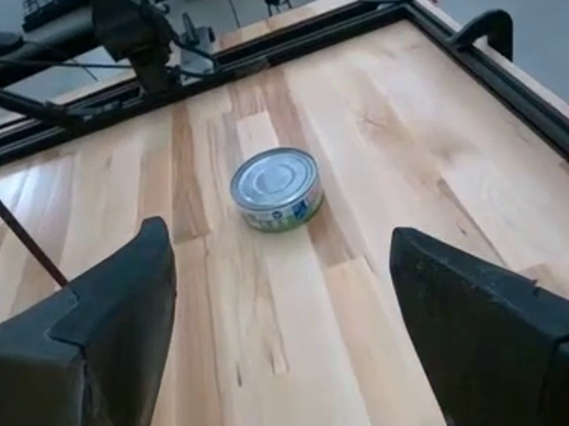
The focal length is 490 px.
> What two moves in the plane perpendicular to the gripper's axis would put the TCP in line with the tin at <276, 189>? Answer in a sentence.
The in-plane displacement from the gripper axis to the tin at <276, 189> amounts to 21 mm right and 128 mm down.
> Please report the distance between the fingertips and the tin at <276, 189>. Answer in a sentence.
The tin at <276, 189> sits 348 mm from the gripper's fingertips.
